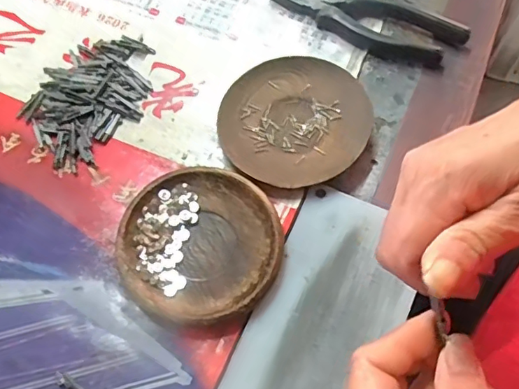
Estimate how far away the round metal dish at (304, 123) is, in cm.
40.3
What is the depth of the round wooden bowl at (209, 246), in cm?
36.5
